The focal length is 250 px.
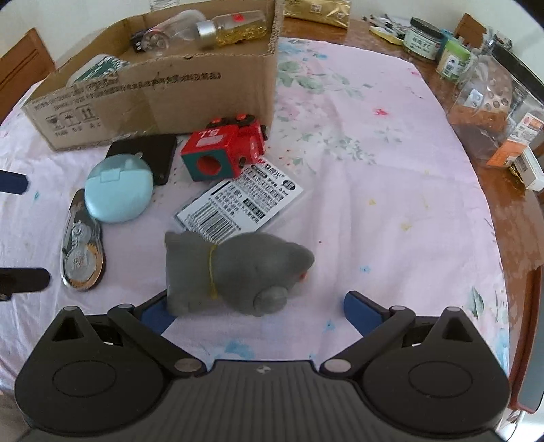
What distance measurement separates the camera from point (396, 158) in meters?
0.203

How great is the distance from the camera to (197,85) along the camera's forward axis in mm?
154

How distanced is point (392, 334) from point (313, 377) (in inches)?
1.33

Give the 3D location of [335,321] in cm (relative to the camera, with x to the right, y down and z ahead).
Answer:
(4.4, 5.4, 14.5)

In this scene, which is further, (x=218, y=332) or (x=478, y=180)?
(x=478, y=180)

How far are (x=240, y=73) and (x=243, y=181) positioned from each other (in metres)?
0.077

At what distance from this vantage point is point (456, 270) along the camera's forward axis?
15.8 cm

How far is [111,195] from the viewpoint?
0.154 m

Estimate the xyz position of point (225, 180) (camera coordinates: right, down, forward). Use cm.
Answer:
(-2.7, -3.7, 17.4)

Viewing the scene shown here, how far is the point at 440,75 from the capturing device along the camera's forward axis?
309 millimetres

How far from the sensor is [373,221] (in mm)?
175

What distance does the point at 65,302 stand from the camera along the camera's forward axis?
14.1 centimetres

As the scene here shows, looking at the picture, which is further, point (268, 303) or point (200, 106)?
point (200, 106)

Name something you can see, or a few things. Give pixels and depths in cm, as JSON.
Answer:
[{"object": "flat packet", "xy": [241, 201], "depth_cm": 16.8}, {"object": "pink floral cloth", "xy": [391, 190], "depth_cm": 18.7}, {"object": "grey figurine", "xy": [235, 275], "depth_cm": 11.6}]

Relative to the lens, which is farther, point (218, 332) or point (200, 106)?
point (200, 106)

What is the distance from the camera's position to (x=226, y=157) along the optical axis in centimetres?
15.6

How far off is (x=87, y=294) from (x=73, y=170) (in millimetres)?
132

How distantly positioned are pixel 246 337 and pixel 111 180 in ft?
0.460
